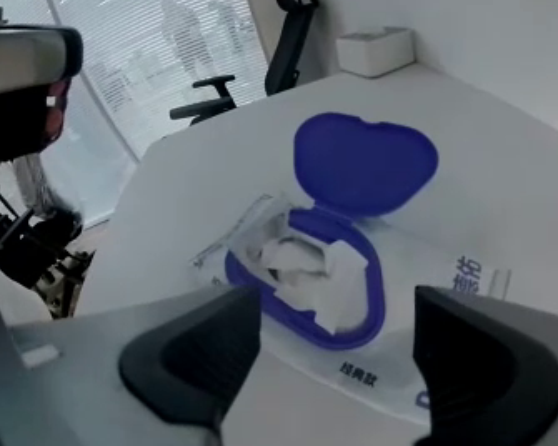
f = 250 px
the crumpled wipe depth: 16.2cm
nearer item, pixel x=318, y=163 vs pixel x=145, y=12: Pixel x=318, y=163
